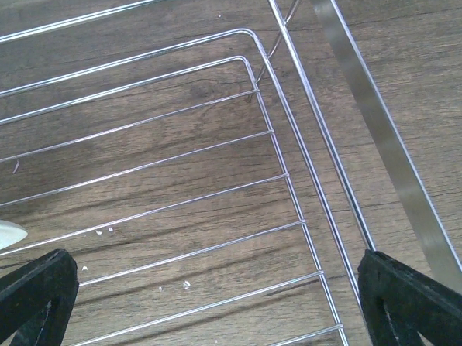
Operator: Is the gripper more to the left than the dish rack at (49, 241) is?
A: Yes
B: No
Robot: B
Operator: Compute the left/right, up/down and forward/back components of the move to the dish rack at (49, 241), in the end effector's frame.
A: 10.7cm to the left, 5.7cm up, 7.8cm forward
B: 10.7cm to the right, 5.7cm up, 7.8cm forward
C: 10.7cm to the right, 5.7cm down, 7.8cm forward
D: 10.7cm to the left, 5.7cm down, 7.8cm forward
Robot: D
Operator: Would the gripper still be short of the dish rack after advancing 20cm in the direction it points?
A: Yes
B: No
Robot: B
